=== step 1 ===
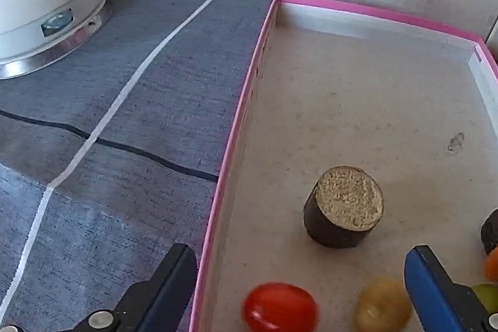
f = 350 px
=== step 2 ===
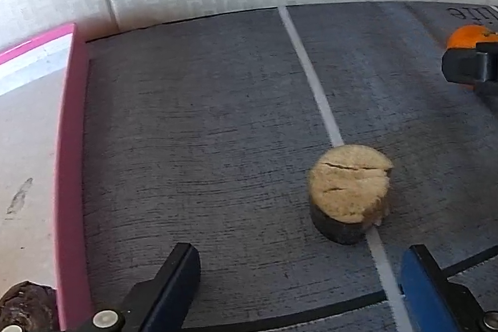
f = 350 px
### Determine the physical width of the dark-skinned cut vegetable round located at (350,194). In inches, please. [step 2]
1.1 inches.

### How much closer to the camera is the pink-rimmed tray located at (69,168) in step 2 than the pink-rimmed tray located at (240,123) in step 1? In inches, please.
2.1 inches.

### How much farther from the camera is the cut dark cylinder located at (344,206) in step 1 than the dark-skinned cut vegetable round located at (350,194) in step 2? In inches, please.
1.3 inches.

